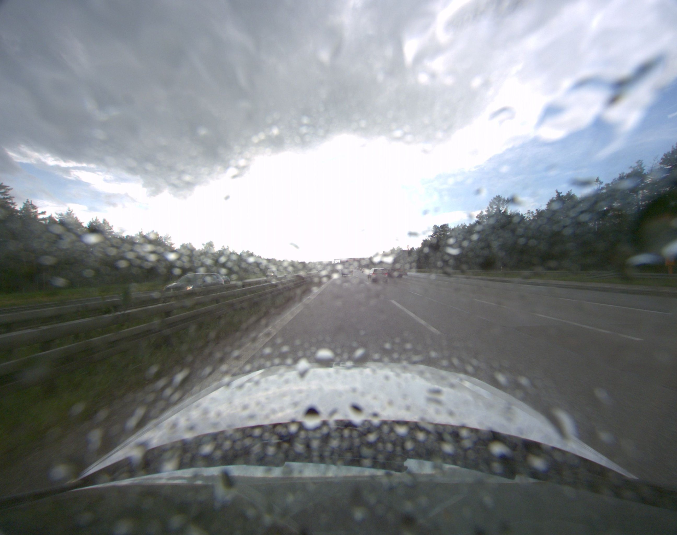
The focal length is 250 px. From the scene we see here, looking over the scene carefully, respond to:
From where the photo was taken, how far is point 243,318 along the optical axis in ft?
23.6

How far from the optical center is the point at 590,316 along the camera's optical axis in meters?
6.85

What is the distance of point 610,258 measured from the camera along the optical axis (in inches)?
1213

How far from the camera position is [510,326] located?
599 cm

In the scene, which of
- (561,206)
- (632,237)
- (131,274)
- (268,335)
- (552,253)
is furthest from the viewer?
(131,274)

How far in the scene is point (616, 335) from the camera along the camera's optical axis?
16.6 feet

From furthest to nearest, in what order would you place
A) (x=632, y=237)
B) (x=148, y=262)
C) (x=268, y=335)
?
1. (x=148, y=262)
2. (x=632, y=237)
3. (x=268, y=335)

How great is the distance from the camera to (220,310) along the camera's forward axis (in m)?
6.32

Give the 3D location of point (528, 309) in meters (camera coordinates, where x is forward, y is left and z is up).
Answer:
(8.12, -5.94, -1.37)

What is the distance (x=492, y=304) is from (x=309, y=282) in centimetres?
1555

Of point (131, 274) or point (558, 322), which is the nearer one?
point (558, 322)

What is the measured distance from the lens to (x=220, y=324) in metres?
5.92

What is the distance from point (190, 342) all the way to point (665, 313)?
12.3 metres

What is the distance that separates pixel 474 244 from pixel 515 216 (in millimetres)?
11666

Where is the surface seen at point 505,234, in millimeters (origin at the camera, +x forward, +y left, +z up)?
(47981, -30693, 5873)

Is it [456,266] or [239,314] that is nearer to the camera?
[239,314]

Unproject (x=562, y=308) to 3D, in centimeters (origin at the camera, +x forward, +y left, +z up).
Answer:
(807, -700, -134)

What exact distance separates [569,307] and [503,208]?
5738cm

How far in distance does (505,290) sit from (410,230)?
22.3m

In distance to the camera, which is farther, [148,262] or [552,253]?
[148,262]

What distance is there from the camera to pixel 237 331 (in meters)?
6.02

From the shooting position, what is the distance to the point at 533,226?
1819 inches

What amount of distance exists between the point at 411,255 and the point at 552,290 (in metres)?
22.7
